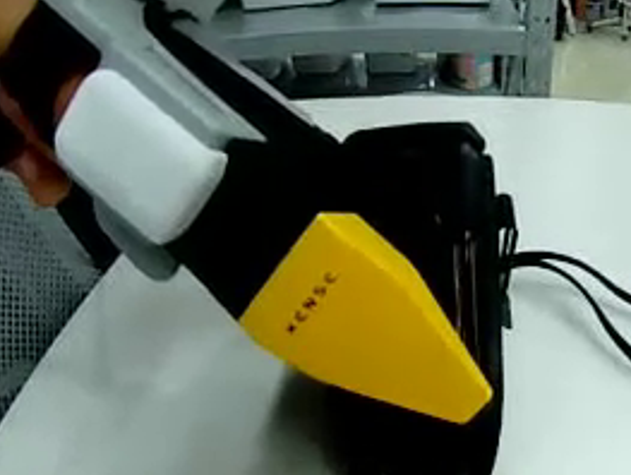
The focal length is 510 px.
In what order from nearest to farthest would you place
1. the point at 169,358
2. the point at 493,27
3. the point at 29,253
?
1. the point at 169,358
2. the point at 29,253
3. the point at 493,27

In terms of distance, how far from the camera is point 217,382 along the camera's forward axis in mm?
182

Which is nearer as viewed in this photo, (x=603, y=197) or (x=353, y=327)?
(x=353, y=327)

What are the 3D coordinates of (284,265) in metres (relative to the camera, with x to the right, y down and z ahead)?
(-0.006, 0.005, 0.089)

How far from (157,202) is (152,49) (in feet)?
0.13

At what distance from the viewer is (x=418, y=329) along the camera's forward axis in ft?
0.29

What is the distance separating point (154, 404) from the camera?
6.97 inches

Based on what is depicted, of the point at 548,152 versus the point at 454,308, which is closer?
the point at 454,308

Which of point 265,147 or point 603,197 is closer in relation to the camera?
point 265,147

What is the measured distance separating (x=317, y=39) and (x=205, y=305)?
0.78 metres

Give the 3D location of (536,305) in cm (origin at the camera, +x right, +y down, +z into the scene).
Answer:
(8.8, 2.8, 18.8)

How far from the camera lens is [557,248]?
216 millimetres

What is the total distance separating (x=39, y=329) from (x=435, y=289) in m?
0.22

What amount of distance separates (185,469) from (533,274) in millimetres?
159

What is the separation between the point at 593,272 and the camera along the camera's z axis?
185 millimetres

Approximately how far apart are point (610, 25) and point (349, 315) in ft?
15.67

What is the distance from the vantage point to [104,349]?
20.5 centimetres

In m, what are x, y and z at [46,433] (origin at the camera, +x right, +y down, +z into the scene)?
(-0.110, 0.073, 0.170)

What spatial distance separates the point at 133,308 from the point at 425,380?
171mm

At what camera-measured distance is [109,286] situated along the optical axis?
0.24m

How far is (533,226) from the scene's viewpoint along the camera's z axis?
23.2 cm

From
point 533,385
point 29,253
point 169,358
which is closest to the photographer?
point 533,385

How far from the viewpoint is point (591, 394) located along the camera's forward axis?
0.15 m
